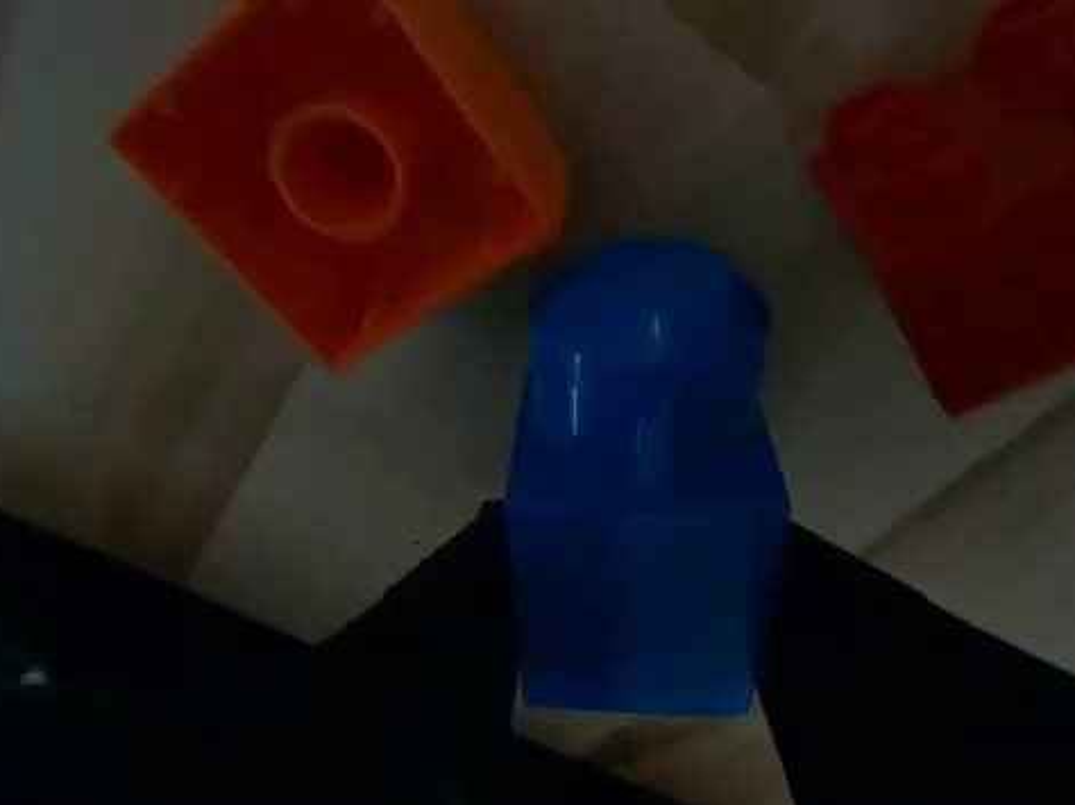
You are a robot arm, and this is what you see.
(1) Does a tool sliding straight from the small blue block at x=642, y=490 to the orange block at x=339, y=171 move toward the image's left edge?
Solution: yes
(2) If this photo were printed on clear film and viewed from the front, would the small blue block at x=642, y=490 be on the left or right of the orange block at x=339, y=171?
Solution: right
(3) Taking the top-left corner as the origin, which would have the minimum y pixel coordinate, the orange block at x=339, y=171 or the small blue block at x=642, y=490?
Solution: the orange block
